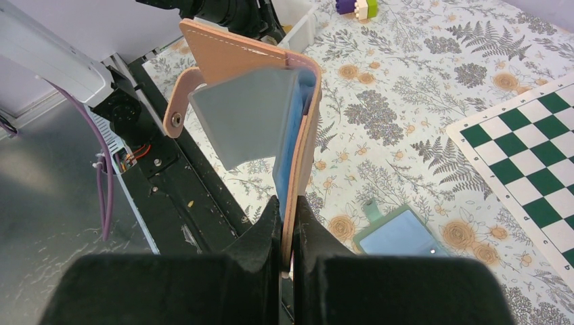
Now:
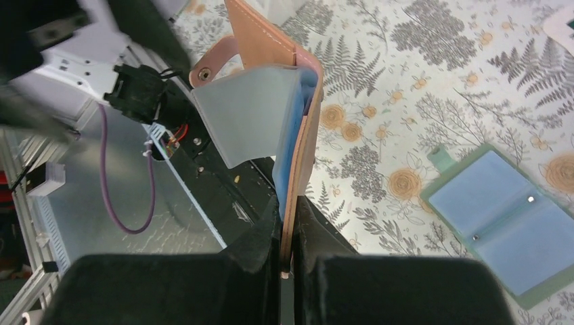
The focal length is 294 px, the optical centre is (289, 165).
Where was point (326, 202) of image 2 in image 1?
hidden
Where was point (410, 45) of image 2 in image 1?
[358, 121]
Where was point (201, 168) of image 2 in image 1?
[155, 188]
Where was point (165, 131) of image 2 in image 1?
[123, 147]
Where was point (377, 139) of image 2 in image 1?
[324, 188]
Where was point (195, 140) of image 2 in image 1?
[155, 161]
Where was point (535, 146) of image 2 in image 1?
[437, 212]
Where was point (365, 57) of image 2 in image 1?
[322, 122]
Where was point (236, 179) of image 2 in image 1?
[190, 204]
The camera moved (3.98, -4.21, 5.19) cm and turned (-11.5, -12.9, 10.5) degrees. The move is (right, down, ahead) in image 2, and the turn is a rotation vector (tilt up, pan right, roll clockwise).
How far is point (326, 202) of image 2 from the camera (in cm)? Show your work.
Match in image 1: hidden, so can't triangulate
Depth ≈ 42.5 cm
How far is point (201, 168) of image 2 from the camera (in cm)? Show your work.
Match in image 1: (155, 188)
Lens distortion: small
Without the rotation = (155, 188) rotated by (11.5, 12.9, -10.5) degrees = (229, 146)
Parallax in x = 229 - 201 = 28 px
Pixels from centre = 229 - 289 = -60 px
Depth = (focal length × move right - pixels from centre × move ahead) / parallax = (294 × 3.98 - (-60) × 5.19) / 28 = (1170.12 - (-311.4)) / 28 = 1481.52 / 28 = 52.9 cm
